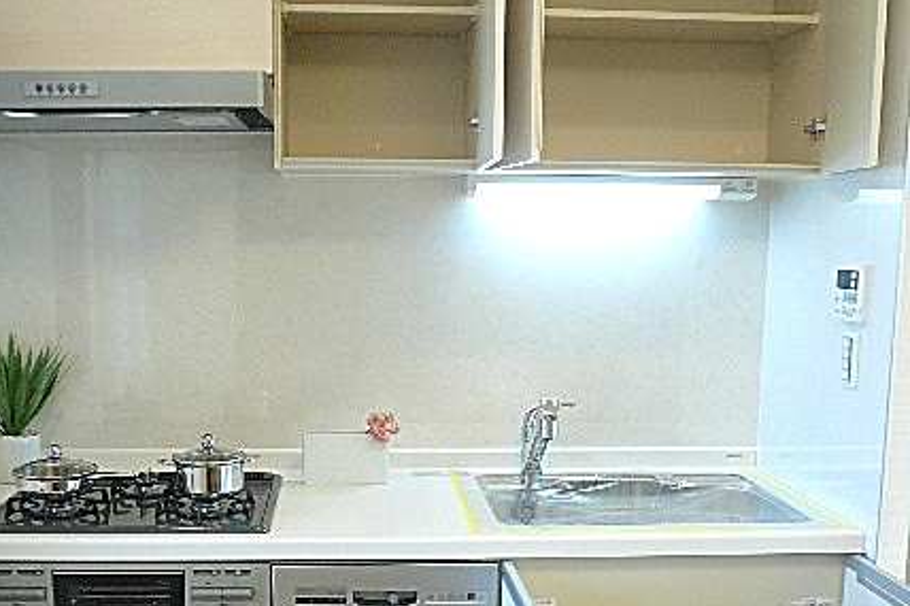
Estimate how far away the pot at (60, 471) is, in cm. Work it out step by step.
Endpoints: (22, 495), (82, 459)
Real size: about 15.0 cm
Apparent size = sqrt((82 - 22)^2 + (495 - 459)^2) = 70 px
Focal length: about 1100 px
Distance = focal length * real size / apparent size = 1100 * 15.0 / 70 = 235.7 cm
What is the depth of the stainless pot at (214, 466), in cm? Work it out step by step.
Endpoints: (172, 458), (247, 458)
Real size: about 16.3 cm
Apparent size = 247 - 172 = 75 px
Distance = focal length * real size / apparent size = 1100 * 16.3 / 75 = 239.1 cm
